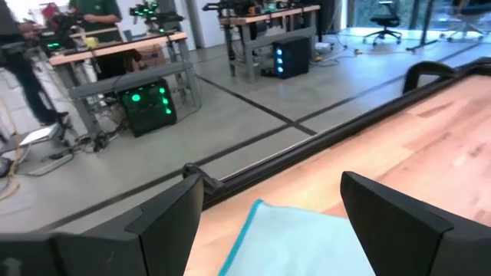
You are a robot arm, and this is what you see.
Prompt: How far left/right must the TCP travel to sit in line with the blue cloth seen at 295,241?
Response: right: 40 mm

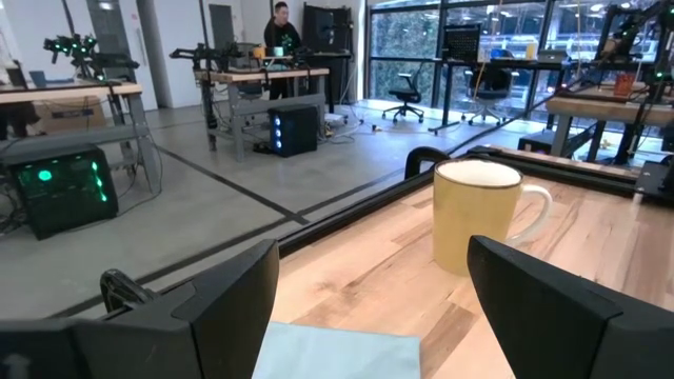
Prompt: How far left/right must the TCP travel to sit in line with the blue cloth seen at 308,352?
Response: left: 39 mm

